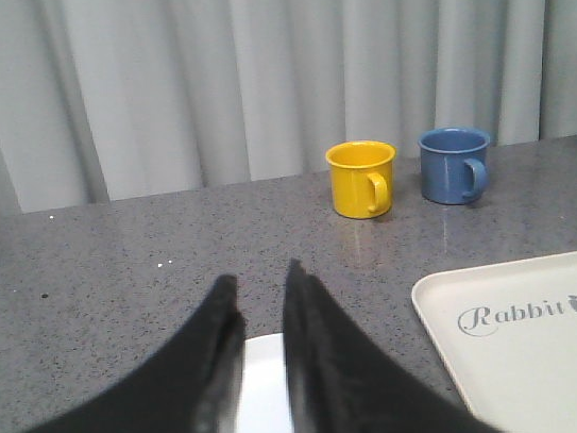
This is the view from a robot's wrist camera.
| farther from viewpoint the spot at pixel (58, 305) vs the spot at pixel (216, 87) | The spot at pixel (216, 87) |
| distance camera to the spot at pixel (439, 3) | 25.3 in |
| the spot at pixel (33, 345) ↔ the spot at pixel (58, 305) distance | 2.1 in |
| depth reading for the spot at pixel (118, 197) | 28.1 in |
